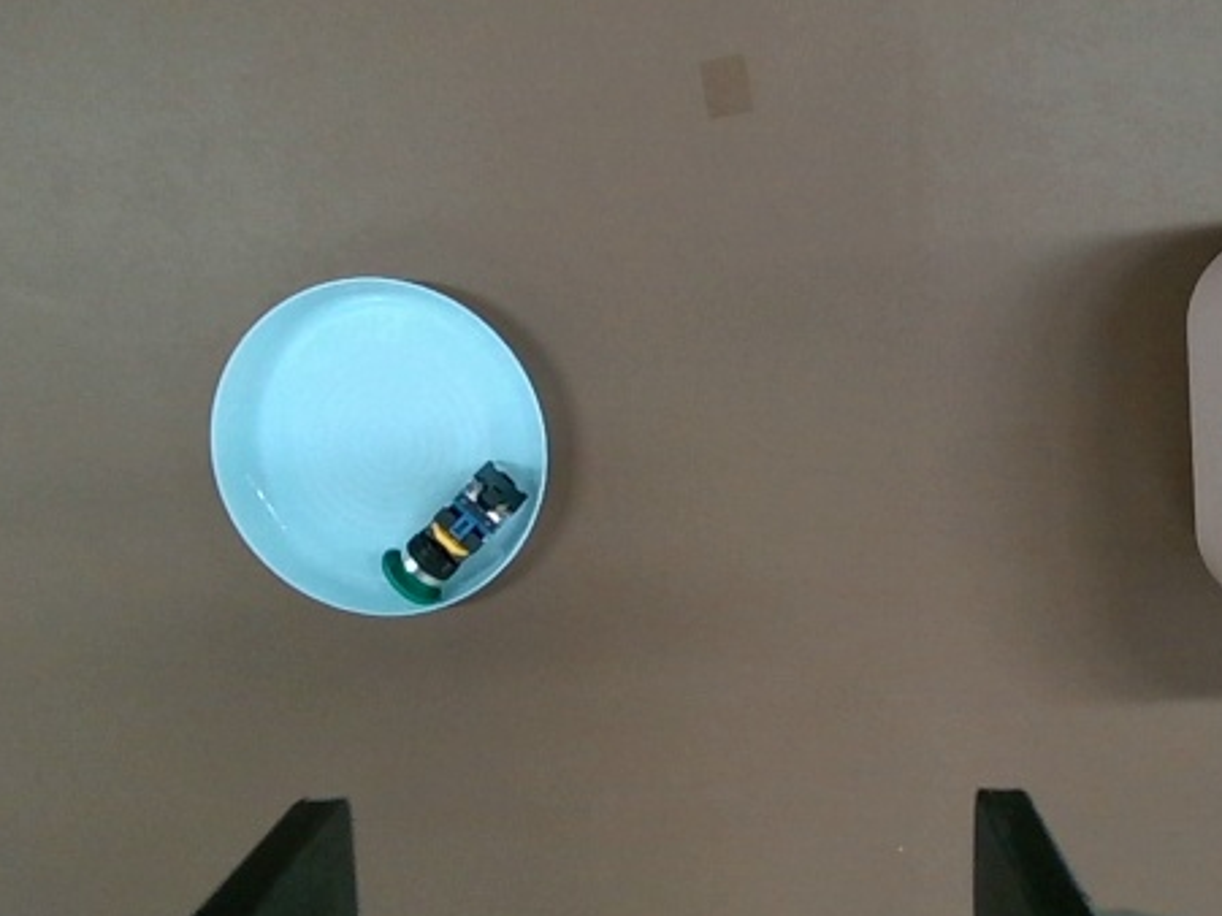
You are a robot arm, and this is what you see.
Does the blue plate at (369, 391) measure less than 4.3 inches from side to side?
=> no
The blue plate at (369, 391) — depth, in inches?
=> 22.6
